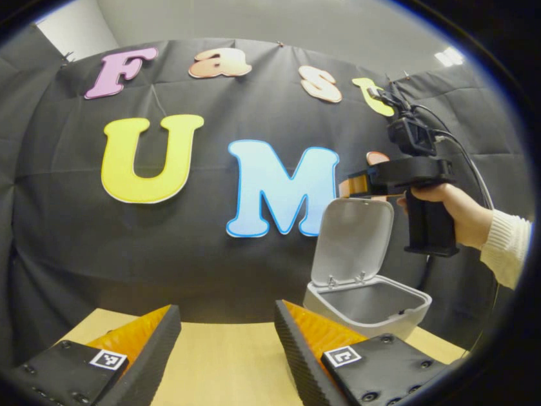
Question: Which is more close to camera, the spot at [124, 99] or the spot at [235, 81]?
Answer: The spot at [124, 99].

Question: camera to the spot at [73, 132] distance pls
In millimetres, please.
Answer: The depth is 463 mm.

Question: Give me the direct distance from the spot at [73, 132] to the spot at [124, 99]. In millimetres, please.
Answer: Close to 249 mm.

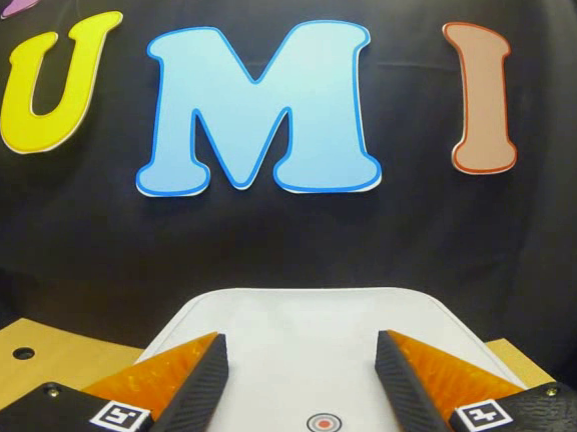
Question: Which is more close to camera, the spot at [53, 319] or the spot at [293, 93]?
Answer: The spot at [293, 93].

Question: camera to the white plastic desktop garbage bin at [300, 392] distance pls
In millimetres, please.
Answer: The depth is 133 mm.

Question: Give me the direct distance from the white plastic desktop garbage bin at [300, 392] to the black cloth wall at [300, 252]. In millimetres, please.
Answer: Close to 332 mm.

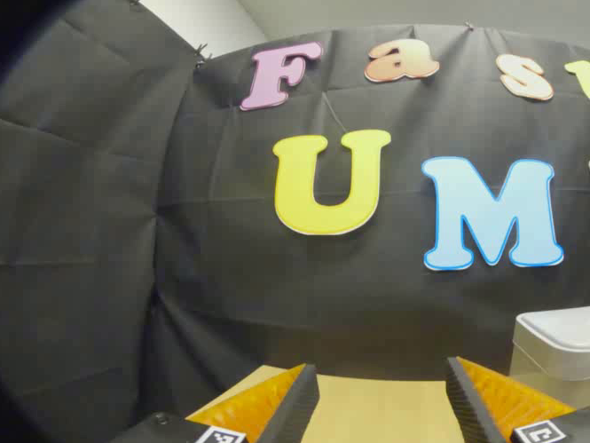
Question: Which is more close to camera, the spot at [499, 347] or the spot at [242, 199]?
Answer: The spot at [499, 347].

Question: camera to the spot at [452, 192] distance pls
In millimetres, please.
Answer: The depth is 668 mm.

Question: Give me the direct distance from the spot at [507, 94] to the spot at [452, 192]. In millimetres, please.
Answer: Close to 478 mm.

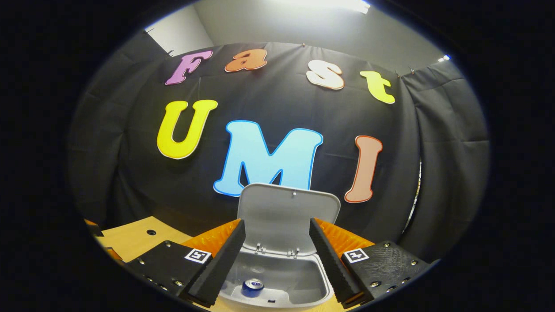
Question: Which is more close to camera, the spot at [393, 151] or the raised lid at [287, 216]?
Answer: The raised lid at [287, 216].

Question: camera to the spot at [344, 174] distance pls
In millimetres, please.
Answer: The depth is 459 mm.

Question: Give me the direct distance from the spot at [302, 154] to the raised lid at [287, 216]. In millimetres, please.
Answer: Close to 263 mm.

